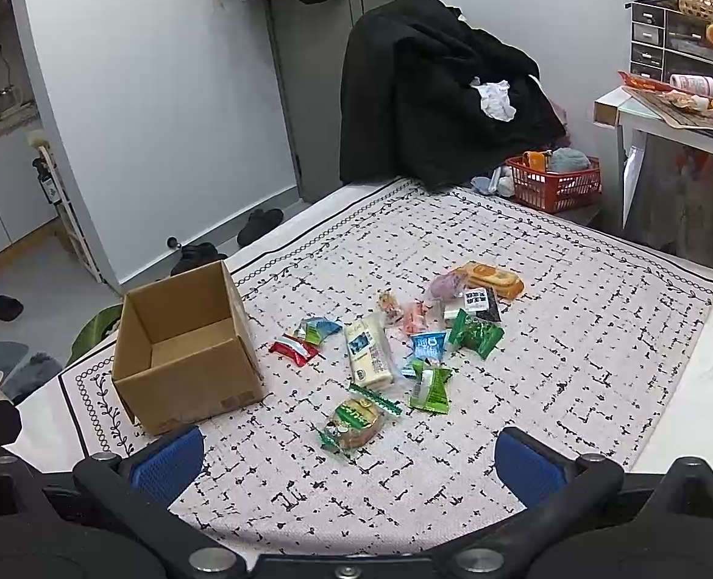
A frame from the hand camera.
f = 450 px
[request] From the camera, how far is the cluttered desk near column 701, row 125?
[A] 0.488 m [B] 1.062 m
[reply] [A] 0.488 m
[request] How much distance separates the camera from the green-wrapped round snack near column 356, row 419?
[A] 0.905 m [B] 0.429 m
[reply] [B] 0.429 m
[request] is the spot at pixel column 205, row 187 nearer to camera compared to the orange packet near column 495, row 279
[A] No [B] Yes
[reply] [A] No
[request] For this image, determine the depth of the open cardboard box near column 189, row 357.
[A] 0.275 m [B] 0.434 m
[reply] [B] 0.434 m
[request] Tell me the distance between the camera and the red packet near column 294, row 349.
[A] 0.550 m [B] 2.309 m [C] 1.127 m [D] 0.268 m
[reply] [A] 0.550 m
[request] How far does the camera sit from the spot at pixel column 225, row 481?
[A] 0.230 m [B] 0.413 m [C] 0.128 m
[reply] [B] 0.413 m
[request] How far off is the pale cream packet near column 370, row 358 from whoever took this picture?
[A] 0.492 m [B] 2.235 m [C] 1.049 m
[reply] [A] 0.492 m
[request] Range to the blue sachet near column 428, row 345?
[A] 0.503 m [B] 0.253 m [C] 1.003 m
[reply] [A] 0.503 m
